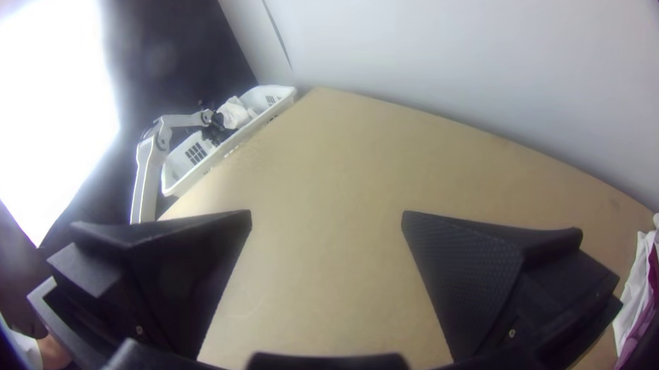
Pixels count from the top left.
For this image, is the spot at pixel column 399, row 337 less than 16 centimeters away from the camera? no
Measure how far the spot at pixel column 310, row 276 and the spot at pixel column 221, row 75 are from each other. Round it. Tell me briefly. My estimate is 144 centimeters.
How far would I have to move to get from the spot at pixel column 482, row 210 to the spot at pixel column 372, row 182 in a straight line? Round it. Tell me briefly. It comes to 21 centimeters.
is the spot at pixel column 310, row 276 nearer to camera compared to the spot at pixel column 221, row 75 yes
